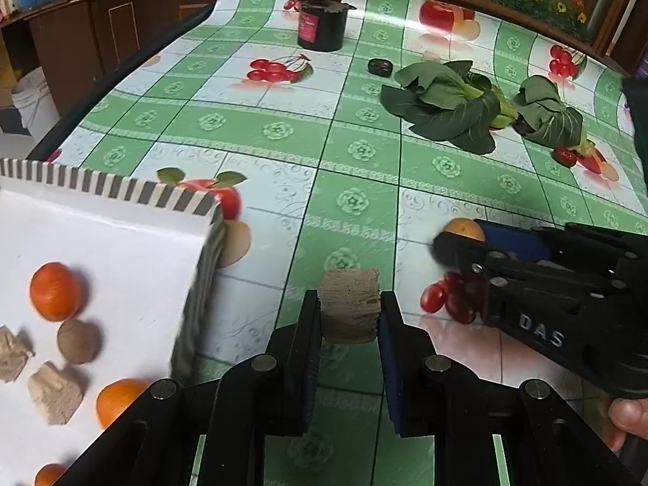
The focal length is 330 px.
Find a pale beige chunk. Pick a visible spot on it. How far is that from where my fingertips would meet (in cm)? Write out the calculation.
Where the fingertips would meet: at (347, 310), depth ~ 13.1 cm
Pale beige chunk: at (350, 302), depth ~ 11.5 cm
Ahead = object depth - fingertip depth = 11.5 - 13.1 = -1.6 cm
Right of the fingertips ~ 0.1 cm
Down from the fingertips ~ -0.7 cm
Distance = sqrt(ahead**2 + right**2 + down**2) = sqrt((-1.6)**2 + 0.1**2 + (-0.7)**2) = 1.7 cm
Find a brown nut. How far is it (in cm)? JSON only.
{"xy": [77, 336], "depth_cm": 11.1}
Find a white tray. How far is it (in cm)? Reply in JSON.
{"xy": [145, 244], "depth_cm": 16.7}
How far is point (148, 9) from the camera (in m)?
0.898
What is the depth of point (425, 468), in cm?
12.3
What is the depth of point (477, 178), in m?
0.249
